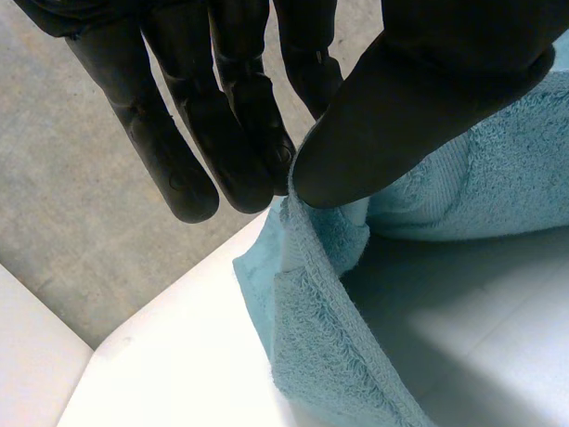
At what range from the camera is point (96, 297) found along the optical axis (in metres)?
0.639

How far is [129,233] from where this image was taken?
2.095 feet

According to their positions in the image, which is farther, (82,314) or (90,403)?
(82,314)

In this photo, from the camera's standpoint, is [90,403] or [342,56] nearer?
[90,403]

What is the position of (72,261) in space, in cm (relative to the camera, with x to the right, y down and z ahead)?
(-36.0, 8.2, 62.2)

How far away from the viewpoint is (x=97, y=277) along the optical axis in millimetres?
635

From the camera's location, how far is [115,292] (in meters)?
0.646

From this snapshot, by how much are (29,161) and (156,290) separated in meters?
0.294

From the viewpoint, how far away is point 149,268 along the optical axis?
2.150ft

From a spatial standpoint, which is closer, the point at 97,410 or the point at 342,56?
the point at 97,410

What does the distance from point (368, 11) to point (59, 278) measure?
0.741m

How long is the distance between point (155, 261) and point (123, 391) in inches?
10.05

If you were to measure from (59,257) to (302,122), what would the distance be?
0.485 m

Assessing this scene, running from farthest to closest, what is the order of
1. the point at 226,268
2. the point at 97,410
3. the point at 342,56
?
the point at 342,56 > the point at 226,268 > the point at 97,410

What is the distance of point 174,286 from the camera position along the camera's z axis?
643 millimetres

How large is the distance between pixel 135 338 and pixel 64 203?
0.255m

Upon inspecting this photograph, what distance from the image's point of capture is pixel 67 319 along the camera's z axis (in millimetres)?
628

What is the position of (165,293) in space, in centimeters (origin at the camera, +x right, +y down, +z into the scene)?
(-20.8, 14.1, 64.0)

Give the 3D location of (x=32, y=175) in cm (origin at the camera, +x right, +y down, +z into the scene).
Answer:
(-40.5, -6.1, 59.0)

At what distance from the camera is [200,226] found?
0.668 m

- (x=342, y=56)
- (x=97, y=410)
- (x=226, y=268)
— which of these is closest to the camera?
(x=97, y=410)

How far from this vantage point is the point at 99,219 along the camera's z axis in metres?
0.624

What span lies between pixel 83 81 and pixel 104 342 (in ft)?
1.430
